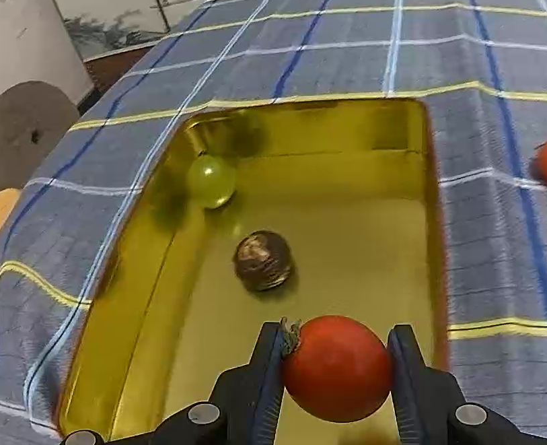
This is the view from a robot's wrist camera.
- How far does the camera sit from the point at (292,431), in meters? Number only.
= 0.186
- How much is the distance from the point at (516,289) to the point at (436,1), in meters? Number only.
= 0.439
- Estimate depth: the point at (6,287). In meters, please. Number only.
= 0.261
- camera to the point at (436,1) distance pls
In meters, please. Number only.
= 0.465
